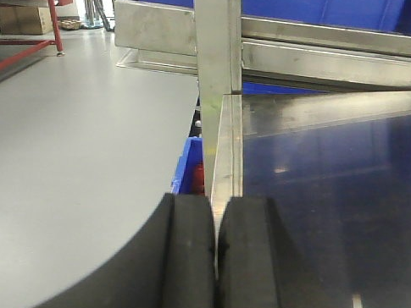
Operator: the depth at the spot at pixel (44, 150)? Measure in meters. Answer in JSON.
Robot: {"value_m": 2.13}
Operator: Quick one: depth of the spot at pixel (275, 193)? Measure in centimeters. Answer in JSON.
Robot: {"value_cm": 39}
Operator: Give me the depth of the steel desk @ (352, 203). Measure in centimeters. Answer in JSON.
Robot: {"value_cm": 37}
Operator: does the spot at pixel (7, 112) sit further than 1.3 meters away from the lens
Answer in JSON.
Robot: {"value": true}
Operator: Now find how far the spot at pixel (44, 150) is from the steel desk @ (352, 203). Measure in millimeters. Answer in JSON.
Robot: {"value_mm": 1994}
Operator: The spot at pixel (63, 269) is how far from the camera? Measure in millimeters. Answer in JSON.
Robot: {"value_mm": 1369}
